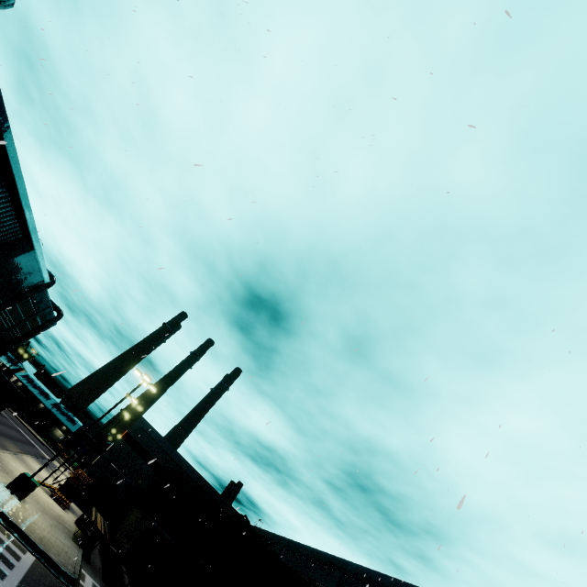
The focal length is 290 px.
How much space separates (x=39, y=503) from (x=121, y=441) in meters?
17.9

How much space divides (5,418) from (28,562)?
55.3 metres

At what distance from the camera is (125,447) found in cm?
3944

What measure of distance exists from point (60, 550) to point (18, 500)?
4451 mm

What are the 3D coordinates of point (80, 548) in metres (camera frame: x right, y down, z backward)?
(-15.24, 18.18, -20.97)

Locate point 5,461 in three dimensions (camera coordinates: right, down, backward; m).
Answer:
(-23.54, 13.74, -23.95)

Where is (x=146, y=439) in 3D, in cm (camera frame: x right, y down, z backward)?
(-2053, 2040, -4094)

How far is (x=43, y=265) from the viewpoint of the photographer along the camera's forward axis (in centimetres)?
450

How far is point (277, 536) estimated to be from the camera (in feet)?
117

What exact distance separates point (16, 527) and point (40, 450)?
56437 mm

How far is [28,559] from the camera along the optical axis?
1379cm

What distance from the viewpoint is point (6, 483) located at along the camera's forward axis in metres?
19.4

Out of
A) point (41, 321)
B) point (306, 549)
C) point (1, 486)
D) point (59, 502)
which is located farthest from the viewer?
point (41, 321)

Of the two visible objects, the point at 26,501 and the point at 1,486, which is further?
the point at 26,501

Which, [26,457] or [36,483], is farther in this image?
[26,457]

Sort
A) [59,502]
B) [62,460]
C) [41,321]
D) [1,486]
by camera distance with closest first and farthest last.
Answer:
1. [1,486]
2. [59,502]
3. [41,321]
4. [62,460]

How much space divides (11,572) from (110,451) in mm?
31159

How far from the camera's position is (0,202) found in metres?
3.49

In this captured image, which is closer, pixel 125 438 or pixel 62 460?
pixel 125 438

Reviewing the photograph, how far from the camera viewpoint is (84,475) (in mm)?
30156

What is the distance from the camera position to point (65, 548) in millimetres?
18281

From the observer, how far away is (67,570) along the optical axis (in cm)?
1550

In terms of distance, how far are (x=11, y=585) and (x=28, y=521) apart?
317 inches
